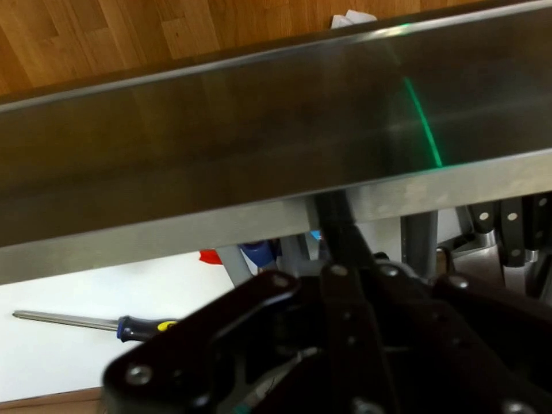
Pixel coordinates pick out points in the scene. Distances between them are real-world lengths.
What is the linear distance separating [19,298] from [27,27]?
0.76 m

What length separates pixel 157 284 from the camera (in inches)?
15.63

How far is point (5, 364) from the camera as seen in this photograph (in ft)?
1.48

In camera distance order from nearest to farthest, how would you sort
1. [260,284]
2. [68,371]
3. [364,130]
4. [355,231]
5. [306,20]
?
[260,284]
[355,231]
[364,130]
[68,371]
[306,20]

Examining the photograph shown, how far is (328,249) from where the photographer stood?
0.15m

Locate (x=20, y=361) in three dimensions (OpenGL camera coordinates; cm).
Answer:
(-27.9, -16.9, -45.0)

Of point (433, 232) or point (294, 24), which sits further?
point (294, 24)

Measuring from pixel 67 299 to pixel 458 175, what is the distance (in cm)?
37.7

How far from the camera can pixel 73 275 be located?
387 millimetres

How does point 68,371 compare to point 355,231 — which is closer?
point 355,231

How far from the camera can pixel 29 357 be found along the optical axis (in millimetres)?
447

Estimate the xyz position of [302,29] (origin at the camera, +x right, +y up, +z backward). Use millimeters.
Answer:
(60, 399, -954)

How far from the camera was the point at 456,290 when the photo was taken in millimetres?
118

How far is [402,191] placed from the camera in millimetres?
163

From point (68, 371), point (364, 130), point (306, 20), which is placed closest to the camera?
point (364, 130)

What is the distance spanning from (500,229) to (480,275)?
0.159ft

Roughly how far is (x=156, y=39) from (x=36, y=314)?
0.72m

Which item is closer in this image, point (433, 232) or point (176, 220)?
point (176, 220)

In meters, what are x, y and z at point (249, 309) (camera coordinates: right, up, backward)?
(-0.007, -0.026, -0.106)

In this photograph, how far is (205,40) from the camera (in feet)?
3.12

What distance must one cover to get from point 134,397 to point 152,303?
13.78 inches

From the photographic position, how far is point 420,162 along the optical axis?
0.16 meters

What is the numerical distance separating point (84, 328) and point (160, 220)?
326 mm
